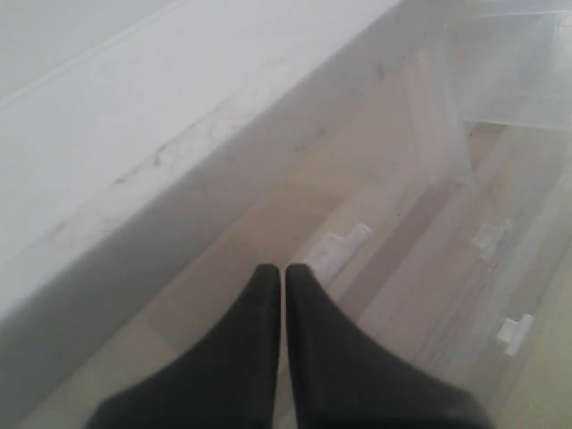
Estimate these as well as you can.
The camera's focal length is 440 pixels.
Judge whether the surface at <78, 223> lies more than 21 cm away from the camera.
nope
